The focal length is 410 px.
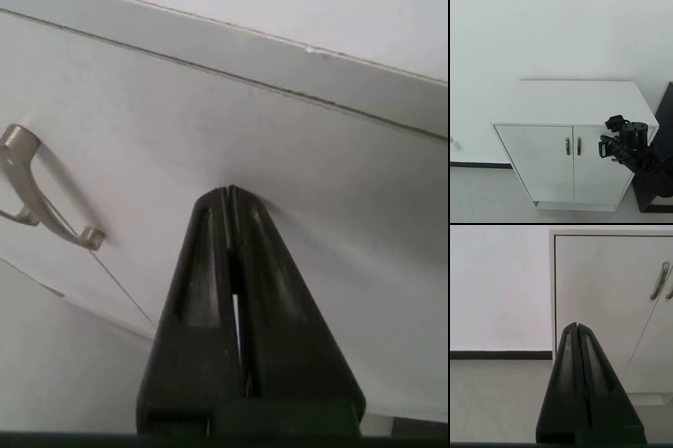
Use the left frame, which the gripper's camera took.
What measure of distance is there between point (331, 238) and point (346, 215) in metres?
0.016

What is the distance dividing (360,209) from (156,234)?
0.120 metres

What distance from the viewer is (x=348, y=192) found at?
11.0 centimetres

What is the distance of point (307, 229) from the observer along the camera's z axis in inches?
5.34

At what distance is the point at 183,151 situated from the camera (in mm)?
126

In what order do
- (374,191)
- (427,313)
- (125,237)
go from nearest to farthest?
(374,191) < (427,313) < (125,237)

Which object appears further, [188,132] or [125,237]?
[125,237]

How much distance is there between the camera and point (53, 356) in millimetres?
911

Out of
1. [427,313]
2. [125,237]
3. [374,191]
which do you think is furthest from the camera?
[125,237]

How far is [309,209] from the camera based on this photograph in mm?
125

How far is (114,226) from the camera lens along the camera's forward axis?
0.222 metres

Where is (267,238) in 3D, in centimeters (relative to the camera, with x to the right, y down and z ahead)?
(1.1, 0.4, 10.8)

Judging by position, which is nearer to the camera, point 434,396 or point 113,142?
point 113,142

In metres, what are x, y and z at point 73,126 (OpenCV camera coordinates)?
(-0.054, -0.035, 0.141)

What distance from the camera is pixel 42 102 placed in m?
0.136

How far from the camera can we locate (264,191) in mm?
125

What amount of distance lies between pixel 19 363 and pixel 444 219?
1005 millimetres

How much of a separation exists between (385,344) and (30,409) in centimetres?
90.5

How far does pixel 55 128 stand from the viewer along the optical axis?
0.487 ft

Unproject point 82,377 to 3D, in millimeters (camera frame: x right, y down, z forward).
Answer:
(-318, 344, 899)

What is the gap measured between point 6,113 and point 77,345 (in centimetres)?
87.2

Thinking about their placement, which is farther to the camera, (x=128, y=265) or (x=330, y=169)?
(x=128, y=265)

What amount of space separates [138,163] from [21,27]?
5.5 centimetres
